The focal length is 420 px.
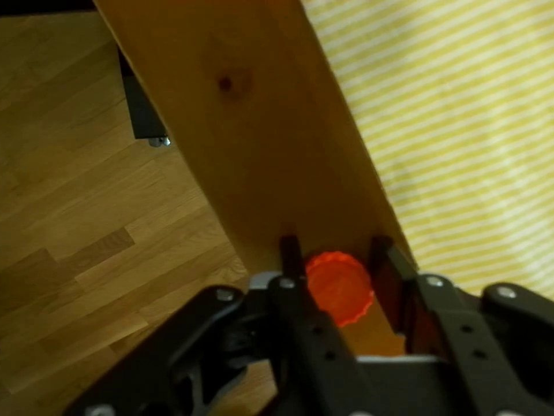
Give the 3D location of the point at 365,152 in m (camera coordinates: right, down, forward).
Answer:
(0.033, -0.021, 0.162)

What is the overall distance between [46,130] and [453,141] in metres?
1.026

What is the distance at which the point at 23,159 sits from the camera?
41.14 inches

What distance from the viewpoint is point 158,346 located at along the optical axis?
0.318 feet

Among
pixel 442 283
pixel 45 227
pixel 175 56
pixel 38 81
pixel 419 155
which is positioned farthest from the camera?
pixel 45 227

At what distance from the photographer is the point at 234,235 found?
17.0cm

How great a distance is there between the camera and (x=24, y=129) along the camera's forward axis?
1022mm

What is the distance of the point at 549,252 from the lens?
11.14 inches

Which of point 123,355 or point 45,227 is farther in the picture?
point 123,355

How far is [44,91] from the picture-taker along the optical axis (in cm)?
99.4

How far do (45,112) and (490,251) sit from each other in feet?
3.421

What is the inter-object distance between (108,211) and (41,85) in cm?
33.7

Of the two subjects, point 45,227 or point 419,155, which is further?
point 45,227

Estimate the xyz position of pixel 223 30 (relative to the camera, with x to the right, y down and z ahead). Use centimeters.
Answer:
(-1.9, -6.1, 14.7)

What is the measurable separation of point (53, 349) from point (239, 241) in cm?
129.4

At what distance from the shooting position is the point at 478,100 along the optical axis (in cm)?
25.6

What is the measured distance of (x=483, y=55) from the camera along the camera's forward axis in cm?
24.9
